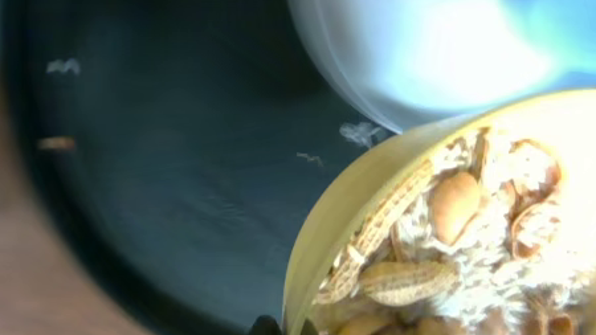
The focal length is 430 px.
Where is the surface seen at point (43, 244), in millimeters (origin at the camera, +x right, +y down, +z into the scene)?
(-148, 45, 241)

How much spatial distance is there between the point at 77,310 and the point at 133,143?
0.357 ft

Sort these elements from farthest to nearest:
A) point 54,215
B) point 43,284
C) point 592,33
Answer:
1. point 43,284
2. point 54,215
3. point 592,33

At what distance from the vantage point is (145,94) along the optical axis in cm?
23.1

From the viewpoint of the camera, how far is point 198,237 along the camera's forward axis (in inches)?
9.67

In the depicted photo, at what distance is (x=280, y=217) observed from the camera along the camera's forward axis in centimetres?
24.9

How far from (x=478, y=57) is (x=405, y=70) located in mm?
42

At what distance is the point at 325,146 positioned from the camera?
0.25 metres

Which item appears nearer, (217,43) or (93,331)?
(217,43)

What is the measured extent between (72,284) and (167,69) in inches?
5.44

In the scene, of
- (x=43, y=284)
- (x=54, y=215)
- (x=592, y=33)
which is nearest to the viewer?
(x=592, y=33)

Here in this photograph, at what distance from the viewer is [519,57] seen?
9.70 inches

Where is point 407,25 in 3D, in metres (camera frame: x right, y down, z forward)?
(0.059, -0.077, 0.238)

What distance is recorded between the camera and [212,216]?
0.803 feet

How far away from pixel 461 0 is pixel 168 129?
6.85 inches

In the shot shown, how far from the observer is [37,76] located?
21.8cm

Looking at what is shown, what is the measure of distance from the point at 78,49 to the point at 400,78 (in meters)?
0.17

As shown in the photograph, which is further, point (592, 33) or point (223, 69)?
point (223, 69)

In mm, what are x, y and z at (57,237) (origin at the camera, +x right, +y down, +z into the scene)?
(-139, 41, 241)

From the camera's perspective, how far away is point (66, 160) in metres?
0.23

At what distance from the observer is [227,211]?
0.805 feet

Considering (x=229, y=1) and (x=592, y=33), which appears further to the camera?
(x=229, y=1)

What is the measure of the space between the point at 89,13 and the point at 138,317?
16.7 centimetres
